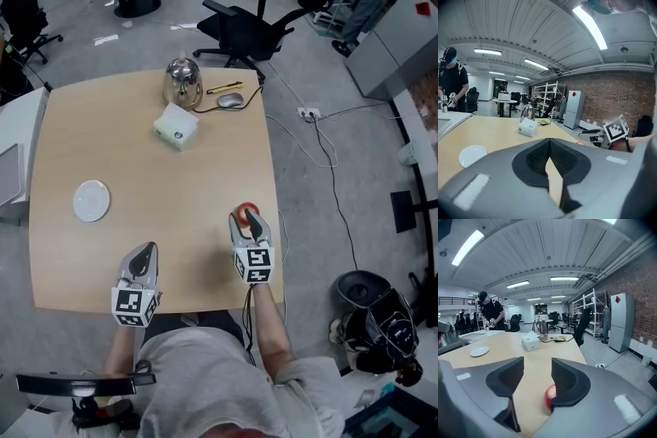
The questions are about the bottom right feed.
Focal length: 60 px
From the lens, the plate @ <480, 351> is about 0.3 meters away.
Between the person @ <492, 312> and the surface at <542, 328>, the lens is nearest to the surface at <542, 328>.
Behind the surface at <549, 277>, at a greater camera distance, sits the surface at <564, 305>, by 2.3 meters.
The surface at <540, 268> has a depth from the camera of 1.9 meters.
